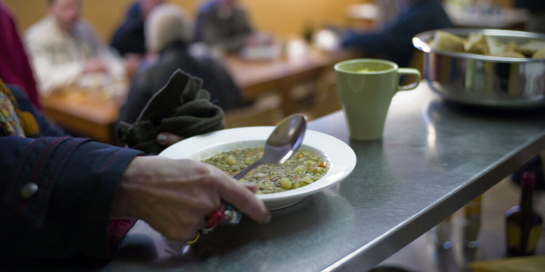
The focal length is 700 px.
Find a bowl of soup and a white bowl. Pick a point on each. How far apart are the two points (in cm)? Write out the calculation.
Bowl of soup: at (271, 178), depth ≈ 79.0 cm
White bowl: at (258, 138), depth ≈ 89.5 cm
Offset in the image plane ≈ 4.8 cm
Depth offset = 89.5 - 79.0 = 10.5 cm
Straight-line distance = √(offset in the image plane² + depth offset²) = √(4.8² + 10.5²) = 11.5 cm
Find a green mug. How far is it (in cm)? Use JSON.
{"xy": [370, 93], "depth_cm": 94.1}
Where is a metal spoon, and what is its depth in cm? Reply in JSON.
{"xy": [280, 142], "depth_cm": 82.9}
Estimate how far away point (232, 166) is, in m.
0.828
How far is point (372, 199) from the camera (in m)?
0.803
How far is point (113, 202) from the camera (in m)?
0.694
